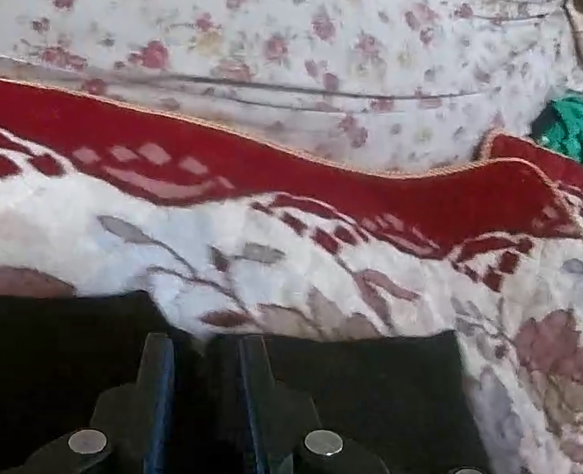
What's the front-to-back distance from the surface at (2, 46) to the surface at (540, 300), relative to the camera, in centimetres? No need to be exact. 19 centimetres
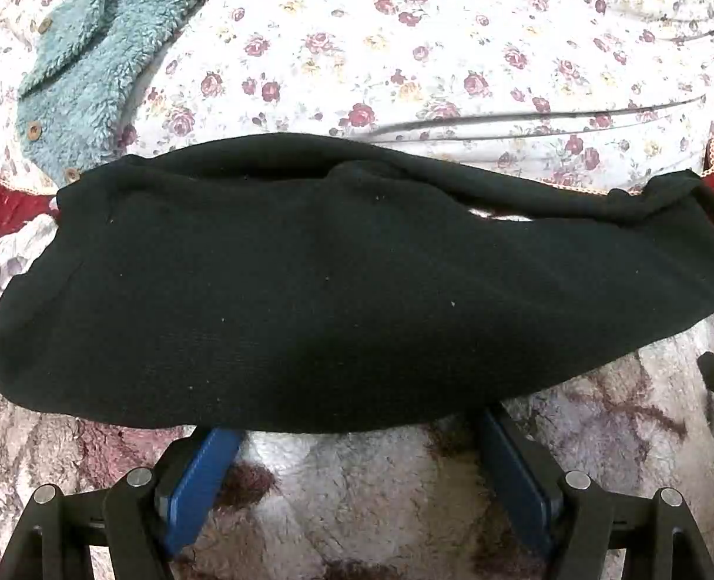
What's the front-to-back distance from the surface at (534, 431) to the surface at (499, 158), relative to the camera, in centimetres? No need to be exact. 22 centimetres
